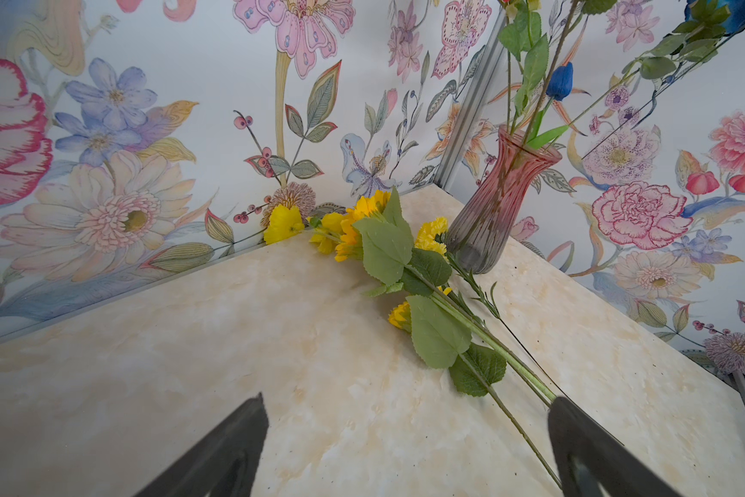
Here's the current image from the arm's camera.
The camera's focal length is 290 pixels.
The camera sees the yellow pompom flower @ (284, 219) at a depth of 0.415 metres.
The estimated width of the yellow pompom flower @ (284, 219) is 0.047 metres.
The segment joining the thin green stem @ (468, 362) and the yellow pompom flower @ (284, 219) has a length of 0.307 metres.
The estimated depth of the thin green stem @ (468, 362) from the camera is 0.339 metres.
